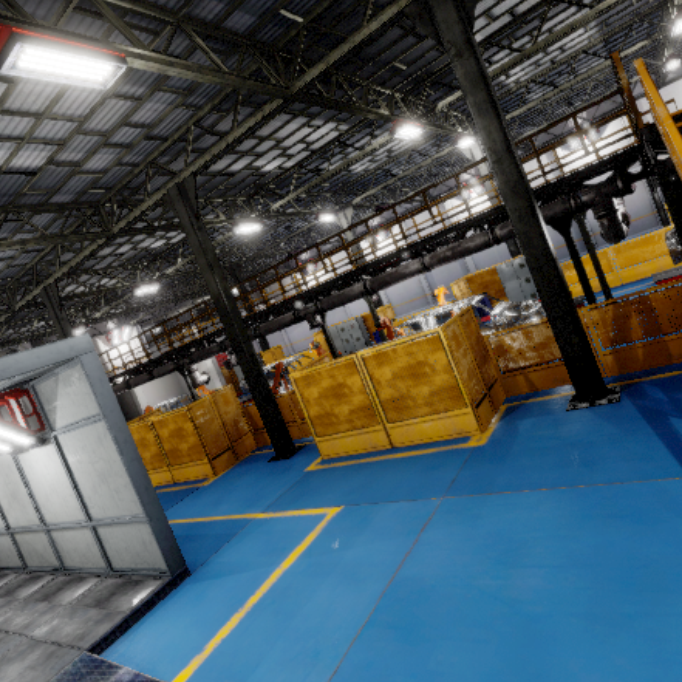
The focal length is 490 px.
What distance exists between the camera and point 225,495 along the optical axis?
1207 cm

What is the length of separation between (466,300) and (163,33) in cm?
1180

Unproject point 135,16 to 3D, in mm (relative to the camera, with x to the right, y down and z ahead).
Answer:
(-3494, -5484, 8056)

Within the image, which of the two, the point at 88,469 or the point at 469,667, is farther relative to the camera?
the point at 88,469

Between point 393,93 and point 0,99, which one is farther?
point 393,93

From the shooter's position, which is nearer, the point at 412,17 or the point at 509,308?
the point at 412,17

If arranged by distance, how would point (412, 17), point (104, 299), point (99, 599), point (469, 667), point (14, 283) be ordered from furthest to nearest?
point (104, 299)
point (14, 283)
point (412, 17)
point (99, 599)
point (469, 667)

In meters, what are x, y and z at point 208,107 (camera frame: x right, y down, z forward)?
(-3.33, -5.77, 11.98)

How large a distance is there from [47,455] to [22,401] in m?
1.18

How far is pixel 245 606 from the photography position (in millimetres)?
6730

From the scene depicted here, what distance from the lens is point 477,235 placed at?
1402cm

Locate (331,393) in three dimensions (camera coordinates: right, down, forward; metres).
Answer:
(-0.27, 1.22, 11.49)

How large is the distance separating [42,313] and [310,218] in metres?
17.5

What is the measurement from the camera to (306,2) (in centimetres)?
990

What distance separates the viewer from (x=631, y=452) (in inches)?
288

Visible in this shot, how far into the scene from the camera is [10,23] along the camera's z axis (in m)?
5.69

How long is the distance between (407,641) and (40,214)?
47.7 feet

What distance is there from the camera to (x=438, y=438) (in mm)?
10489

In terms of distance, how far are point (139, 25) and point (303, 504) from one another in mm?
9211

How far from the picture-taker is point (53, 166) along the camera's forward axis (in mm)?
11564

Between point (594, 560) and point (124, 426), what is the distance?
6.85 meters

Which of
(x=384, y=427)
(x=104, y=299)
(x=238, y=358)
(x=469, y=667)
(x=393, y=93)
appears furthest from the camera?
(x=104, y=299)

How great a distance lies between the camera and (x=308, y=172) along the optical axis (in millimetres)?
21749
